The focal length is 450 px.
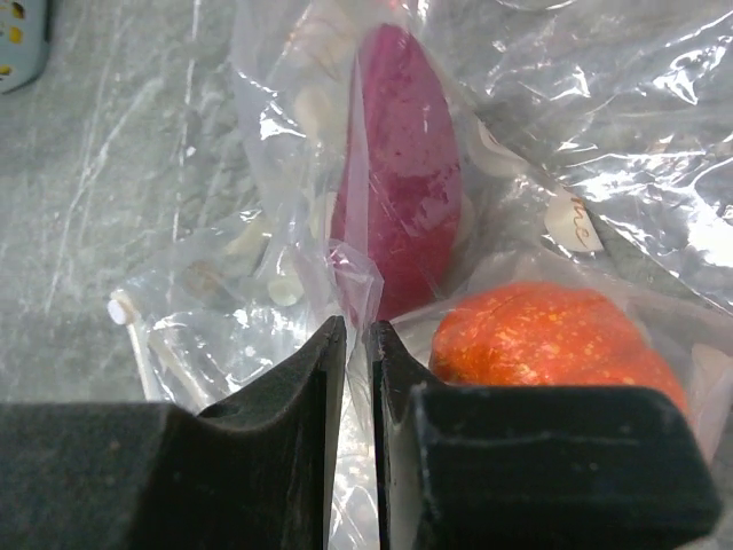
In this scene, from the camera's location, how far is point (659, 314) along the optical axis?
0.15m

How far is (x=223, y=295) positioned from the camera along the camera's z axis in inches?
10.64

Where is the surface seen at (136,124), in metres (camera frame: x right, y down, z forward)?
(-0.181, -0.112, 0.338)

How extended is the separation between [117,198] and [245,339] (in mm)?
184

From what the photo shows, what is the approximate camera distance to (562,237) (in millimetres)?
164

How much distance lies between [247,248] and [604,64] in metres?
0.20

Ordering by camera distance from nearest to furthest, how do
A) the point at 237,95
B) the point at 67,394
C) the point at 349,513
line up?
1. the point at 349,513
2. the point at 237,95
3. the point at 67,394

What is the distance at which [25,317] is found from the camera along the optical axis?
0.44 meters

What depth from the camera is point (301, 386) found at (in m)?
0.09

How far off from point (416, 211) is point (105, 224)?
1.006ft

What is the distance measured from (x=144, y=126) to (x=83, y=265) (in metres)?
0.13

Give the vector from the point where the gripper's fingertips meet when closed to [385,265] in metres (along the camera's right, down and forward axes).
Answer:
(0.007, -0.019, 0.008)

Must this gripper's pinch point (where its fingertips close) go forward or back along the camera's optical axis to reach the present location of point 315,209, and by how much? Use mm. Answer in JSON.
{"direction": "forward", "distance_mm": 82}

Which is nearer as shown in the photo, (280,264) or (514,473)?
(514,473)

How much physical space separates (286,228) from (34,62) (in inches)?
14.96

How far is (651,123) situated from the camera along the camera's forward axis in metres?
0.15

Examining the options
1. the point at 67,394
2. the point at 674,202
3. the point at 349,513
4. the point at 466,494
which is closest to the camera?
the point at 466,494

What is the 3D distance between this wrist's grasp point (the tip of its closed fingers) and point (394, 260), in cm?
2.4

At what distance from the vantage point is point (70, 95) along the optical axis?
15.94 inches

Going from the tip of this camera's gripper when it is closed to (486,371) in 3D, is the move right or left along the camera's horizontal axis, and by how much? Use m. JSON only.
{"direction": "right", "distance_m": 0.032}

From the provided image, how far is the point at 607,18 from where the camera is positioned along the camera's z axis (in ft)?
0.53

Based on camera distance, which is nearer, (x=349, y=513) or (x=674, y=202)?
(x=674, y=202)

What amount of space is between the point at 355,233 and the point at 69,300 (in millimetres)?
348

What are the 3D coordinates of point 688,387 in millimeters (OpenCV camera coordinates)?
(97, 36, 138)

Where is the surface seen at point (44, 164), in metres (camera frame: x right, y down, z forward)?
(-0.320, -0.104, 0.431)

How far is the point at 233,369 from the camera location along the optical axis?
0.26 m

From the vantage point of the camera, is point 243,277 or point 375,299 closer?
point 375,299
